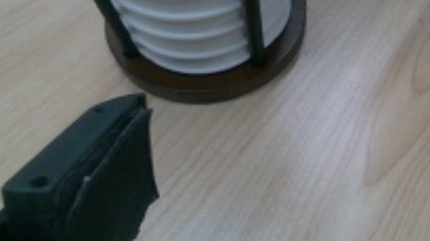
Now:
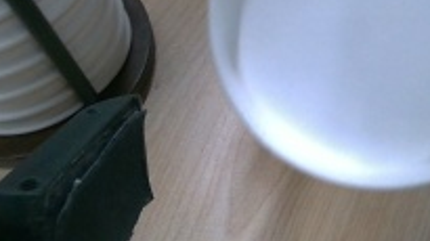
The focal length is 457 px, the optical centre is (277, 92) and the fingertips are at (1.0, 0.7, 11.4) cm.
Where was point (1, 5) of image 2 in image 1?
out of view
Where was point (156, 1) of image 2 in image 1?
out of view
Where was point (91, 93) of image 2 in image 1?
[260, 46]
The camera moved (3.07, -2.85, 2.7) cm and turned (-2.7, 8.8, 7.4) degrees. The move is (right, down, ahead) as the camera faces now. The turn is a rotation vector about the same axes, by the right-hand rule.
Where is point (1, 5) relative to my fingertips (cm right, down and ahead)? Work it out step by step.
Match in image 1: out of view, so can't triangulate
Depth ≈ 13.3 cm
Right of the camera = (x − centre x) × depth ÷ focal length = (1 − 277) × 13.3 ÷ 457 = -8.0 cm
Down from the camera = (y − centre y) × depth ÷ focal length = (5 − 92) × 13.3 ÷ 457 = -2.5 cm
Offset = (right, down, depth) − fingertips = (-8.0, -2.5, 13.3) − (1.0, 0.7, 11.4) = (-9.0, -3.2, 1.9) cm
If I closed now, would that point be between the fingertips? no
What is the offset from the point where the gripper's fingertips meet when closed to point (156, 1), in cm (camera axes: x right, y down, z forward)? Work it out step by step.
Match in image 1: out of view, so can't triangulate
Depth ≈ 23.8 cm
Right of the camera = (x − centre x) × depth ÷ focal length = (156 − 277) × 23.8 ÷ 457 = -6.3 cm
Down from the camera = (y − centre y) × depth ÷ focal length = (1 − 92) × 23.8 ÷ 457 = -4.7 cm
Offset = (right, down, depth) − fingertips = (-6.3, -4.7, 23.8) − (1.0, 0.7, 11.4) = (-7.3, -5.4, 12.4) cm
If I closed now, would that point be between the fingertips? no
